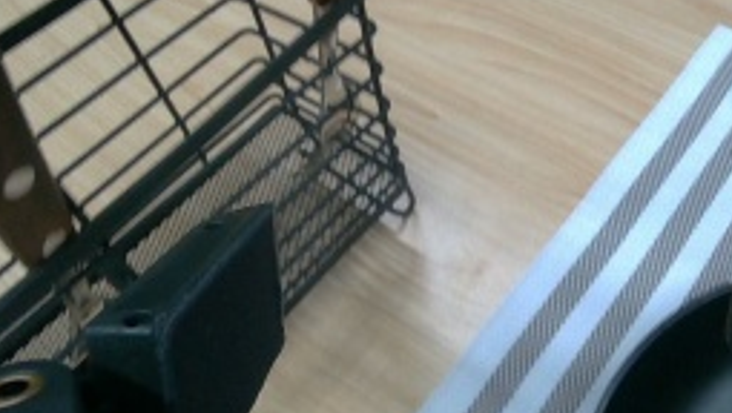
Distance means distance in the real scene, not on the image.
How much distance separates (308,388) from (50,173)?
151mm

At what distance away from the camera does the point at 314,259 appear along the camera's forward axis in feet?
0.907

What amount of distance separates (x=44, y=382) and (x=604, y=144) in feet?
0.905

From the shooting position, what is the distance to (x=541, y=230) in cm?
27.2

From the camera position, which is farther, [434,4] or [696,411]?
[434,4]

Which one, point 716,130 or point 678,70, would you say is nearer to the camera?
point 716,130

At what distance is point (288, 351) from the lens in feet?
0.861

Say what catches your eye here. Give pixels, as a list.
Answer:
- black wire rack (122, 141)

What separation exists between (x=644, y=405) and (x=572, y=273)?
68 mm

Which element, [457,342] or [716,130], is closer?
[457,342]

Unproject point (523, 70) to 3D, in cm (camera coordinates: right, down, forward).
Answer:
(8.6, -7.4, 33.3)

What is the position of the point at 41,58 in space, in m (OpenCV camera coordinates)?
(-0.197, -0.091, 0.411)

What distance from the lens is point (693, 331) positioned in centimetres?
21.0

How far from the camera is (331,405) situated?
0.804ft

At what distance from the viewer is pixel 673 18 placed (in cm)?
33.7

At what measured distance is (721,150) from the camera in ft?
0.915

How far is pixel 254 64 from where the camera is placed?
36.1 cm

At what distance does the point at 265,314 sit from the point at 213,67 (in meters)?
0.308
